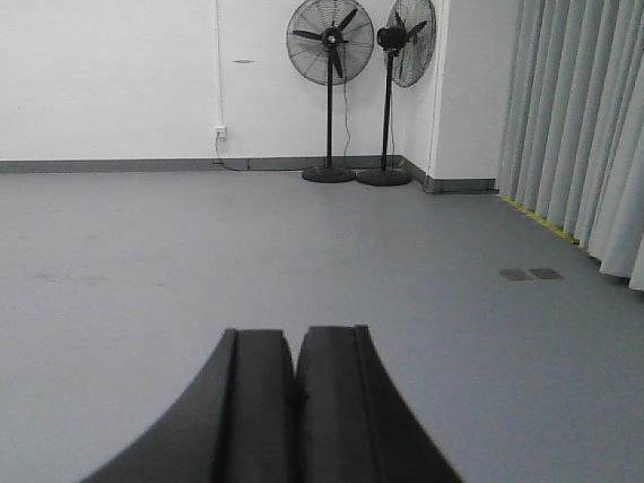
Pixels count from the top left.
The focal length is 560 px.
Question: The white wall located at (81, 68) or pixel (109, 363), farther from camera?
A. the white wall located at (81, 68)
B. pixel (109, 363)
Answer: A

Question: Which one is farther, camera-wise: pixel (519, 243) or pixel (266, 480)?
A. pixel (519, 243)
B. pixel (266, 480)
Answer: A

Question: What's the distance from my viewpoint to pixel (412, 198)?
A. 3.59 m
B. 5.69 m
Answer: A

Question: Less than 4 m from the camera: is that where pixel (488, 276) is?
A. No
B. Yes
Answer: B

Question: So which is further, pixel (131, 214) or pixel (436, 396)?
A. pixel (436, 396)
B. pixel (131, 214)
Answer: B

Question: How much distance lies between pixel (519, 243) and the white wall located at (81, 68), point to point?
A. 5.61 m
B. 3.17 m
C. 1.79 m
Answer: B

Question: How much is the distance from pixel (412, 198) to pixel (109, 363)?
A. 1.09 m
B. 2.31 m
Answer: B

